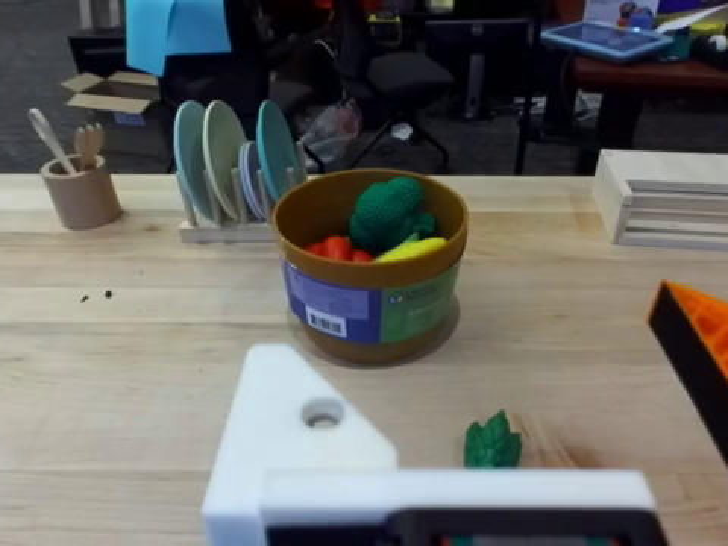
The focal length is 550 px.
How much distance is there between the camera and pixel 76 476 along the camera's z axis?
0.34 metres

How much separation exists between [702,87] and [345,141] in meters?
1.80

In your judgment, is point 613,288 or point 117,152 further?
point 117,152

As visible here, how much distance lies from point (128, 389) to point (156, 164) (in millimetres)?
2487

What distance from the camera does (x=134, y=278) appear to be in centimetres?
51.1

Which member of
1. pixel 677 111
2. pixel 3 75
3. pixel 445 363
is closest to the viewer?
pixel 445 363

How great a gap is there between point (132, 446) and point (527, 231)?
0.40 meters

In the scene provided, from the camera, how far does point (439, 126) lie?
3.14 metres

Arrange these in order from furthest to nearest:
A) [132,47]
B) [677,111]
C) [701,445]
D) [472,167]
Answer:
[677,111] > [472,167] > [132,47] > [701,445]

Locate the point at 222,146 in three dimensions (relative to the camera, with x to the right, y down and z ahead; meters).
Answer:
(-0.132, -0.118, 0.526)

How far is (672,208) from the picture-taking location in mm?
518

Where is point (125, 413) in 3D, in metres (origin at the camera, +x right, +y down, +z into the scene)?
(-0.160, 0.095, 0.381)

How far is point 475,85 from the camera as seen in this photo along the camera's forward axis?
3.10 metres

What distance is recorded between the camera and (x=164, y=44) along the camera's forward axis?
1.72 metres

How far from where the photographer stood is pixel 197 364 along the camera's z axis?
1.366ft

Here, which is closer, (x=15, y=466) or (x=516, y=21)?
(x=15, y=466)

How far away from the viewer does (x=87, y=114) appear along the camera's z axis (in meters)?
3.24

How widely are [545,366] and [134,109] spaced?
9.217ft

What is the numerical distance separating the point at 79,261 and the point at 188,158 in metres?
0.15

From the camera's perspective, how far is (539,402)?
14.70 inches

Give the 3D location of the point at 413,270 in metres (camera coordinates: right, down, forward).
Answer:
(0.032, -0.001, 0.354)

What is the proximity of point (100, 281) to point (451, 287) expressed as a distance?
31.7 centimetres

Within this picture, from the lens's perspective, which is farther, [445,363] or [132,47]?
[132,47]
